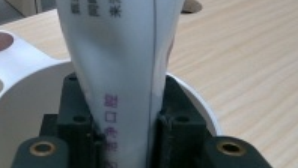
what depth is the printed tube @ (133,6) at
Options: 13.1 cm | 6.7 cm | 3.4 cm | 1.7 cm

6.7 cm

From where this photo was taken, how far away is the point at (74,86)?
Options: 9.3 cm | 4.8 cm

9.3 cm

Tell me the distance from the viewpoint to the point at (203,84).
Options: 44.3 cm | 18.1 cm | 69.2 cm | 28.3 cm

28.3 cm

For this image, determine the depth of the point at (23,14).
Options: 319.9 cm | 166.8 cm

166.8 cm

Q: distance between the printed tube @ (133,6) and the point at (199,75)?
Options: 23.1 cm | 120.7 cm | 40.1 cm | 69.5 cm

23.1 cm

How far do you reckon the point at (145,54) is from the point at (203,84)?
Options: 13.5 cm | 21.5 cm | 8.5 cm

21.5 cm

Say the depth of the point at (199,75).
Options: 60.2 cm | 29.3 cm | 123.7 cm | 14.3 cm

29.3 cm

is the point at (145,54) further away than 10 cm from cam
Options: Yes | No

No

